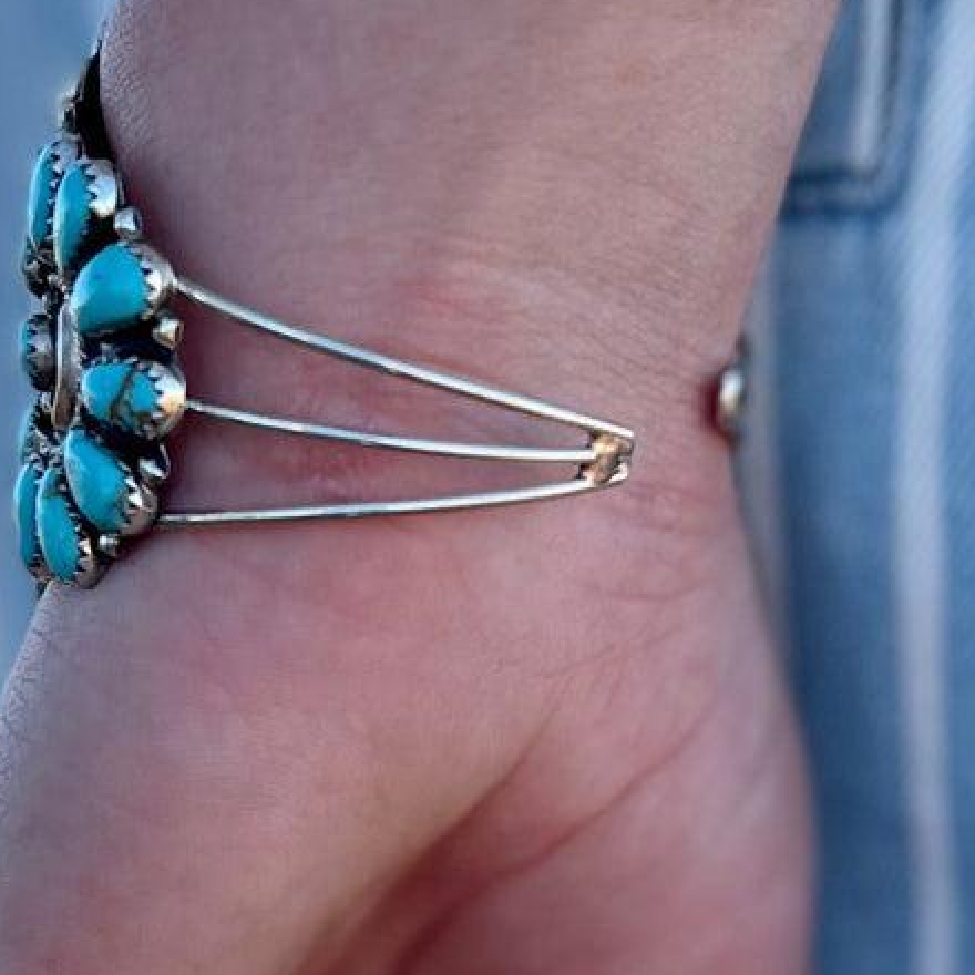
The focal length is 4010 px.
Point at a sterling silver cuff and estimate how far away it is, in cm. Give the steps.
Pixel: (151, 395)
Edges: (23, 337), (732, 437)
Span in pixels = √((732 - 23)² + (437 - 337)²) = 716 px
Real span ≈ 5.8 cm
Distance = focal length × real span / span in pixels = 4010 × 5.8 / 716 = 32.5 cm
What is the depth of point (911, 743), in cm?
34.8
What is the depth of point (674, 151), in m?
0.315
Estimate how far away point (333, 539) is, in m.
0.318
